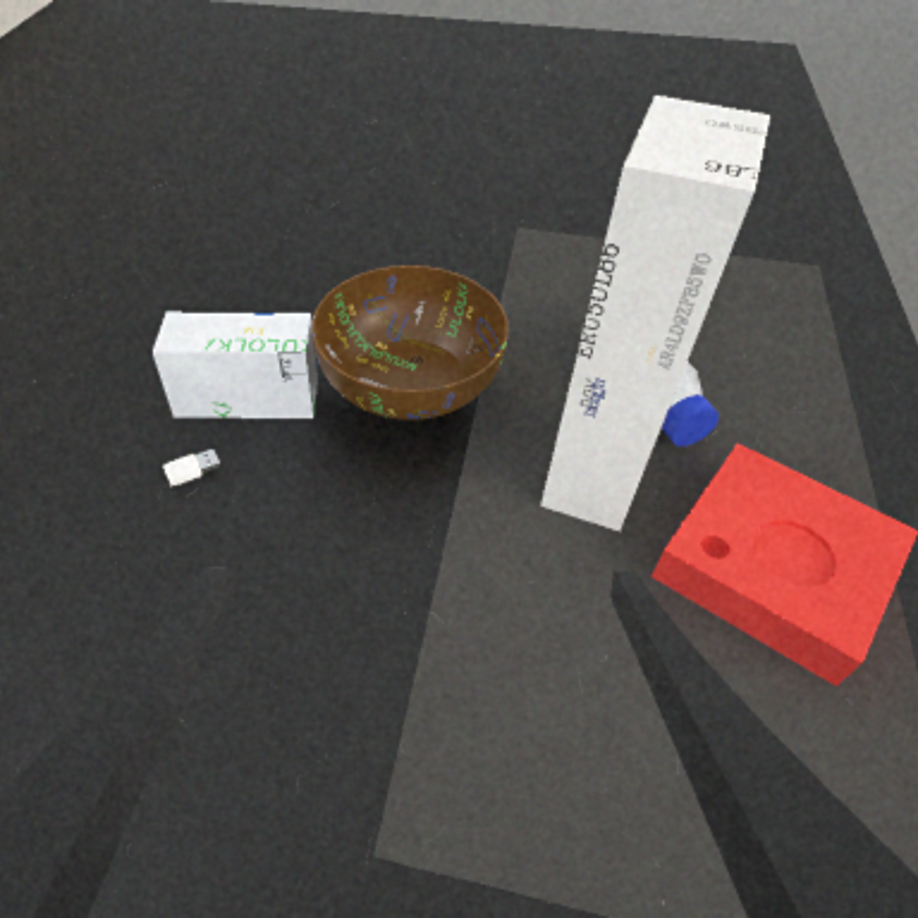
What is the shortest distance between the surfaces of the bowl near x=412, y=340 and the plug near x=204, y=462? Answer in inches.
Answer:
3.2 inches
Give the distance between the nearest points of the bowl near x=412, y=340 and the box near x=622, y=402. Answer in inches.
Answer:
1.9 inches
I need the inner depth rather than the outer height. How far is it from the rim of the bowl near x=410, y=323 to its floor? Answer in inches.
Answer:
1.7 inches
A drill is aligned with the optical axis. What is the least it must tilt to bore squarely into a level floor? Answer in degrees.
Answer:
41 deg
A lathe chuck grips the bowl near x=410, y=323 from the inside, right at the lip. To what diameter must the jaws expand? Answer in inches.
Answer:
4.6 inches
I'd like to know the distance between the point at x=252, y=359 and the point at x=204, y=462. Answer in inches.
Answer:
2.7 inches
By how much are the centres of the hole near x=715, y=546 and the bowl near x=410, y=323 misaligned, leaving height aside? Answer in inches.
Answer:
8.4 inches
